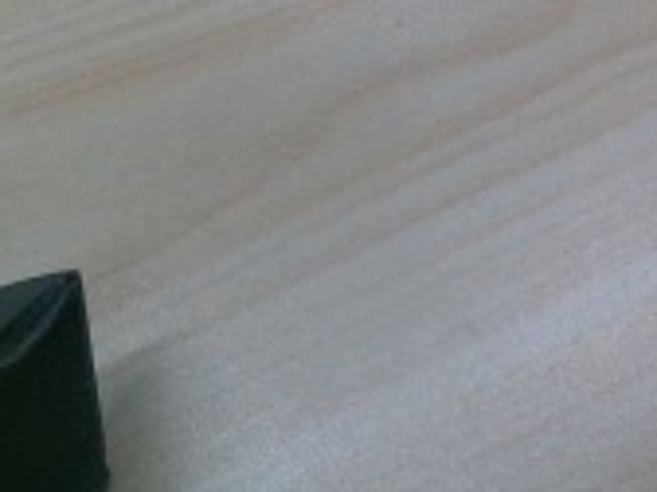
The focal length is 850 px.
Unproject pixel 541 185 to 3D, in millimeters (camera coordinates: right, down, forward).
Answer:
(30, -8, 117)

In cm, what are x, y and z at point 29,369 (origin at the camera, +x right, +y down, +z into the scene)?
(-2.5, 1.1, 7.5)

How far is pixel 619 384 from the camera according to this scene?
4.03 inches

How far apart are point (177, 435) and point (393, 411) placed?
0.085 feet

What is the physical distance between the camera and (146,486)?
0.102 meters

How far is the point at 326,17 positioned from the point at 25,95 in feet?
0.151

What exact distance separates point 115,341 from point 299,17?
57 millimetres

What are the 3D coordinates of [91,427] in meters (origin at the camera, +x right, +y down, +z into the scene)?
(-0.023, 0.018, 0.086)

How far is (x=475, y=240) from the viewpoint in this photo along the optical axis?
0.114 m

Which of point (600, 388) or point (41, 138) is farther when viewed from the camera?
point (41, 138)

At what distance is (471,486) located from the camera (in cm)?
9.8

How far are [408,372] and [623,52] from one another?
61 mm

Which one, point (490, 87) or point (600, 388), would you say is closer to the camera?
point (600, 388)

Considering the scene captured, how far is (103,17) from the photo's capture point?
13.6 centimetres

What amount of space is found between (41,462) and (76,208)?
0.168 ft

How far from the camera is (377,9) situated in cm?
13.3

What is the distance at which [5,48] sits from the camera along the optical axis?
135 millimetres

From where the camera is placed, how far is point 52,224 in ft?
0.394

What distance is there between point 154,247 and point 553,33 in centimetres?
6.8

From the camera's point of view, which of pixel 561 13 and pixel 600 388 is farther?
pixel 561 13

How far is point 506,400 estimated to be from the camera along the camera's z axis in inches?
4.07
